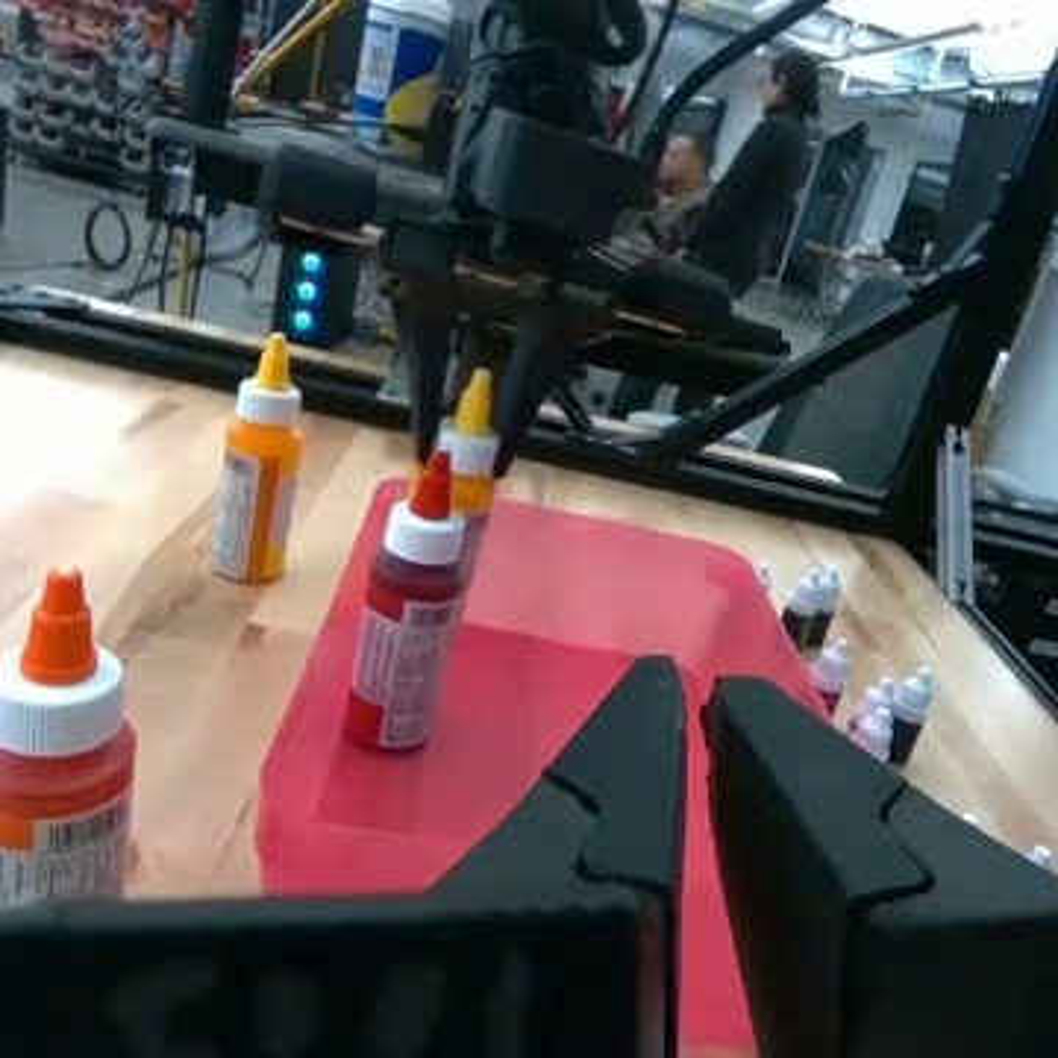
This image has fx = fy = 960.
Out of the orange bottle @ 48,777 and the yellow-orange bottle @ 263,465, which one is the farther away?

the yellow-orange bottle

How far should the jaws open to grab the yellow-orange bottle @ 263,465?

~3.6 centimeters

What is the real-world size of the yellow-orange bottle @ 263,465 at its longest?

~12.9 centimeters

